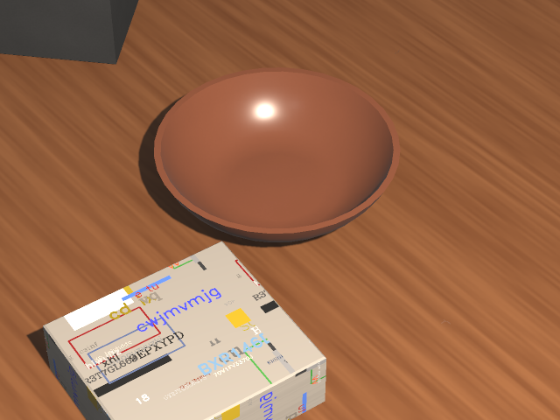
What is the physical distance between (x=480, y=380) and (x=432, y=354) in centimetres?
2.3

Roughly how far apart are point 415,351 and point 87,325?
135 millimetres

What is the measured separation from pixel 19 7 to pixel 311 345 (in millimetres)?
255

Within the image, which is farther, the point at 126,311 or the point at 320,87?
the point at 320,87

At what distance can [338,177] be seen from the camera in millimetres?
674

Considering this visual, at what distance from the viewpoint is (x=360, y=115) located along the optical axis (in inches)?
26.69

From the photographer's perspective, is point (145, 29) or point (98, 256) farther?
point (145, 29)

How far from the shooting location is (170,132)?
26.12 inches

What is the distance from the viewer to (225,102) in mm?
687

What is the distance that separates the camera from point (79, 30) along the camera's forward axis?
72.4cm

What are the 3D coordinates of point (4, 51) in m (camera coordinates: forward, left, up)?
(0.741, 0.139, 0.080)

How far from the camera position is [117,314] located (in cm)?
58.2

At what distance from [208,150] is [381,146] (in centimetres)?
8.1

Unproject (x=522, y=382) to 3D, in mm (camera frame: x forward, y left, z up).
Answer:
(594, -99, -70)

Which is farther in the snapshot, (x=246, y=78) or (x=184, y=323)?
(x=246, y=78)

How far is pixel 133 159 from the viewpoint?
0.688 meters

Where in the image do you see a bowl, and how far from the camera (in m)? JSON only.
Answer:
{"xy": [276, 153], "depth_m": 0.685}

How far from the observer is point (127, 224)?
25.89 inches
